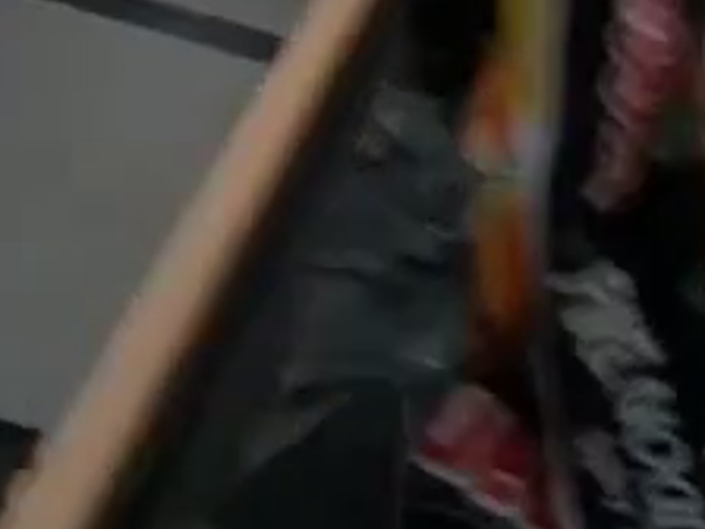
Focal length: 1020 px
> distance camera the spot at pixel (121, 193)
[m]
about 1.280 meters
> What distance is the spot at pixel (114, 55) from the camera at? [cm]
about 145.4 centimeters
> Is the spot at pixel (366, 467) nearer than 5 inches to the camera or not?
yes
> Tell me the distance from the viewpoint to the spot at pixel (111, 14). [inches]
about 59.7 inches
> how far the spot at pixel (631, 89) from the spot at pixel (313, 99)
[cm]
about 15.6 centimeters
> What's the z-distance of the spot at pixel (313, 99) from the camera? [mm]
about 297 millimeters
